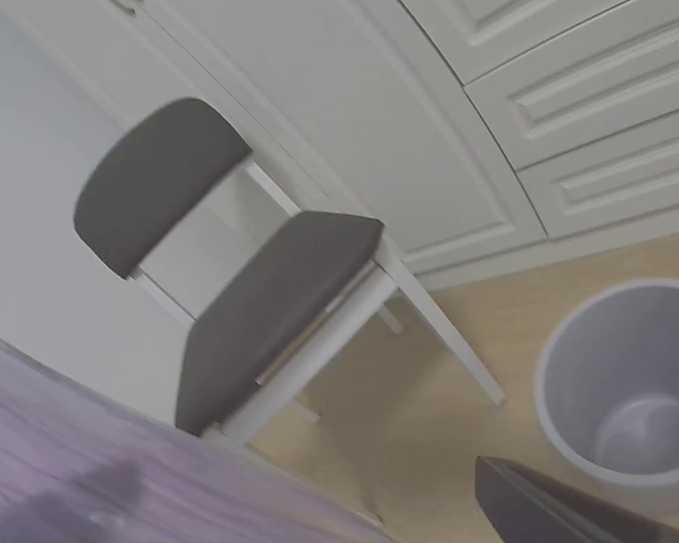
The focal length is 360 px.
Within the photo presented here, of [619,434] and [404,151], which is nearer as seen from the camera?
[619,434]

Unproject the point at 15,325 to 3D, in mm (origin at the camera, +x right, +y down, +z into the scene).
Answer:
(-870, 140, 747)

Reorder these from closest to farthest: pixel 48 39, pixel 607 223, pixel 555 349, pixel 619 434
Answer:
pixel 555 349
pixel 619 434
pixel 607 223
pixel 48 39

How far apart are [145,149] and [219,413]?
53.7cm

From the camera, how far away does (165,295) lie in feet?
2.35

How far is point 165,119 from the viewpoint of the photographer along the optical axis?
25.55 inches

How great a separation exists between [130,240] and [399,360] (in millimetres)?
683

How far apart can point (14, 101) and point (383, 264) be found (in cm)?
110.6

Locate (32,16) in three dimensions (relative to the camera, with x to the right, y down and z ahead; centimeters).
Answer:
(-83.2, -73.2, 67.2)

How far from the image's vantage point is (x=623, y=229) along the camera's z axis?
2.057 feet

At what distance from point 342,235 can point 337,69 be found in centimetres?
33.8

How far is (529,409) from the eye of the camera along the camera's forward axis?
1.917 feet

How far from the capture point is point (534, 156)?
59.9 cm

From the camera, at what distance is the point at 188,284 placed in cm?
111.3

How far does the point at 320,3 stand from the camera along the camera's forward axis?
527mm

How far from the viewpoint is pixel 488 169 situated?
658mm

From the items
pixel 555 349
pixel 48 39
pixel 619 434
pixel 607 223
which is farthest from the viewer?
pixel 48 39

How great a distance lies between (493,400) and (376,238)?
0.40 metres

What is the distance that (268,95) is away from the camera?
70.0cm

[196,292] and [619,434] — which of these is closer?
[619,434]

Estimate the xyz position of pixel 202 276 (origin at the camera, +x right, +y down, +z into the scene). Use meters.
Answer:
(-0.449, 0.013, 1.141)

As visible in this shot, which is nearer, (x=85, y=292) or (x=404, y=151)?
(x=404, y=151)

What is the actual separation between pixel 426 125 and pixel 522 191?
0.22 metres
